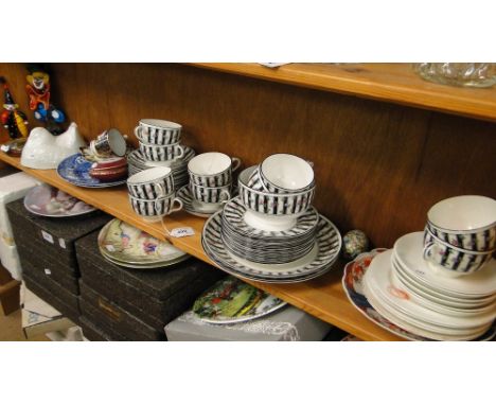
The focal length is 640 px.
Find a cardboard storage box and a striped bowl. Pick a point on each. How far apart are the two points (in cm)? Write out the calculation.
Cardboard storage box: pixel (252, 329), depth ≈ 109.8 cm
Striped bowl: pixel (273, 199), depth ≈ 99.7 cm
Difference across the image ≈ 22.5 cm
Depth difference = 109.8 - 99.7 = 10.1 cm
Straight-line distance = sqrt(difference across the image^2 + depth difference^2) = sqrt(22.5^2 + 10.1^2) = 24.7 cm
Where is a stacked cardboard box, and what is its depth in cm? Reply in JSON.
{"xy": [135, 295], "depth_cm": 120.1}
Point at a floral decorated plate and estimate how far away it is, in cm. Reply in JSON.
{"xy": [234, 302], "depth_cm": 116.2}
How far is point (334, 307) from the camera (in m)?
1.006
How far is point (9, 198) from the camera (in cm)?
149.4
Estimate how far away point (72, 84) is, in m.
1.508
